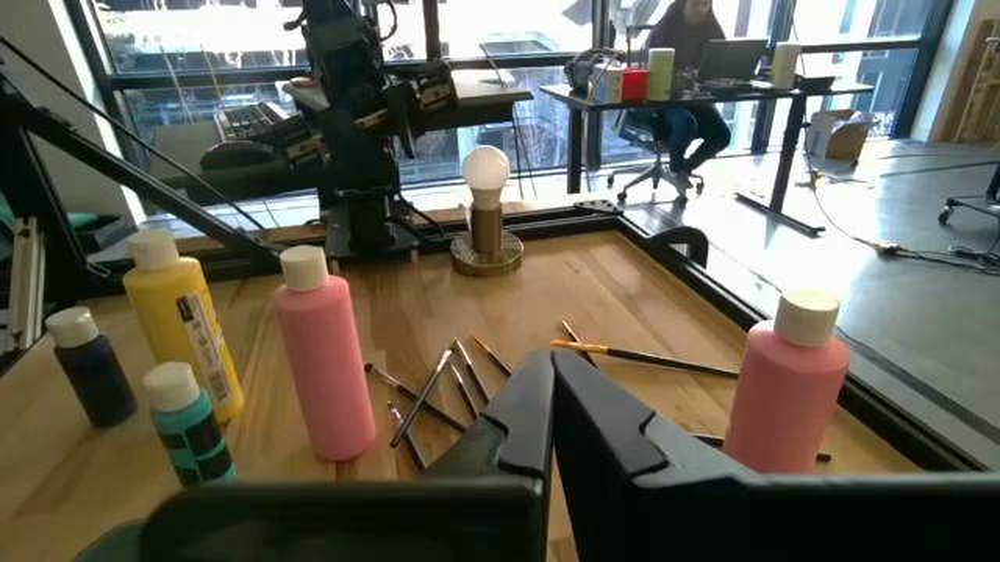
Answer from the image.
Based on the image, should the gripper go right or left to line up with the white cap near (807, 306)?

Right

Could you check whether the tall pink bottle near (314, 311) is right or left of the gripper in this image?

Left

Will the fingertips stop short of the white cap near (807, 306) if the gripper is pushed forward 20 centimetres? (yes/no)

No

